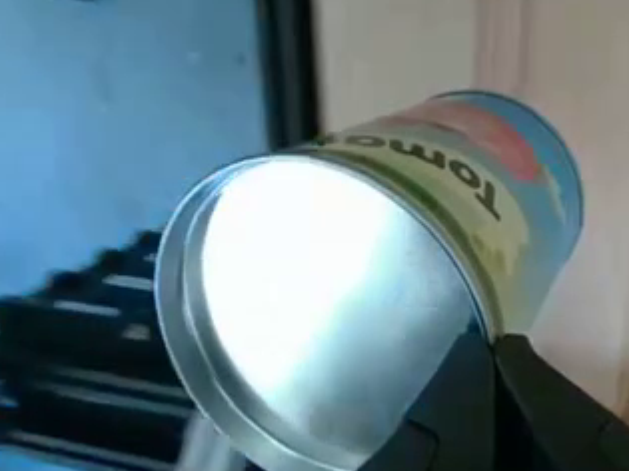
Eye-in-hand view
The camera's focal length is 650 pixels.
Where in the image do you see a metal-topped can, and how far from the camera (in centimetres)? (378, 282), 12.2 centimeters
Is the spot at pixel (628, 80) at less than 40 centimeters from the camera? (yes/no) Yes.
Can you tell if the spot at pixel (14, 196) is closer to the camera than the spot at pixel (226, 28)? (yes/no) No.
